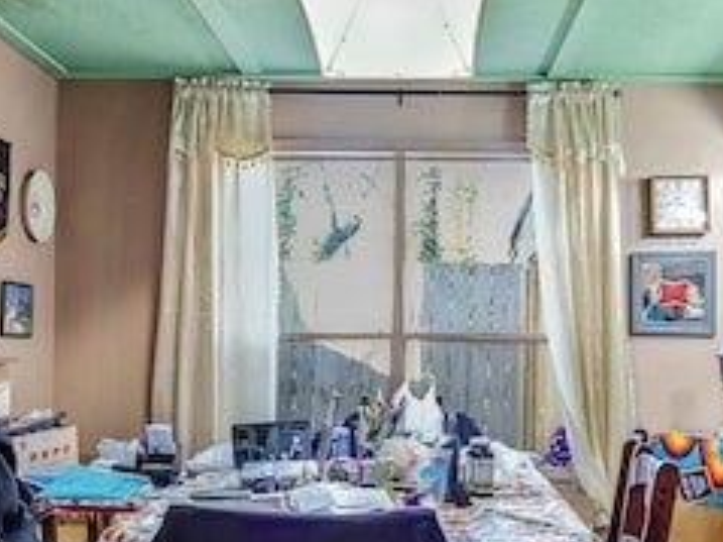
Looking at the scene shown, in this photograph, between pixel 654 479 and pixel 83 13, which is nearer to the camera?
pixel 654 479

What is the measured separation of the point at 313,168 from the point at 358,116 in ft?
1.14

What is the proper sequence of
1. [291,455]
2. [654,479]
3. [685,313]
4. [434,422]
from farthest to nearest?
[685,313], [434,422], [291,455], [654,479]

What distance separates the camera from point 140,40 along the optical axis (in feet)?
13.2

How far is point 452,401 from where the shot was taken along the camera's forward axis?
4.42 m

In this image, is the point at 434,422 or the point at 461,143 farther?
the point at 461,143

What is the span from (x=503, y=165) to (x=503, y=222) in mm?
290

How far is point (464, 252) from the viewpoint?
449 centimetres

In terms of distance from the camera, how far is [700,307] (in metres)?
4.26

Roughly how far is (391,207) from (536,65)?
0.98 meters

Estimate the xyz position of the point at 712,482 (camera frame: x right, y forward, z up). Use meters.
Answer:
(1.60, 3.85, -0.97)

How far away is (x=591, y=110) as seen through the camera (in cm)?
430

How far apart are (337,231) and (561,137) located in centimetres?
120

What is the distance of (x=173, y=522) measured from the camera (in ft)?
4.14

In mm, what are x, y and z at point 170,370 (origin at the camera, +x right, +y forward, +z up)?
(-901, 4284, -494)

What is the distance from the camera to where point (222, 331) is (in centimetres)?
429

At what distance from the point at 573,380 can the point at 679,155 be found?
124 centimetres

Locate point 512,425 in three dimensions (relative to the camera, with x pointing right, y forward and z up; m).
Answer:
(0.78, 4.39, -0.79)

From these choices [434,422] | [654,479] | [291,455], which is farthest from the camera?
[434,422]

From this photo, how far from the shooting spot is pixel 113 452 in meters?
3.45

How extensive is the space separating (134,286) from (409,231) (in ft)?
4.58

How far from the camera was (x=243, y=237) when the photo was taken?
434 cm

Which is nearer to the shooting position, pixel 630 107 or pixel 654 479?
pixel 654 479
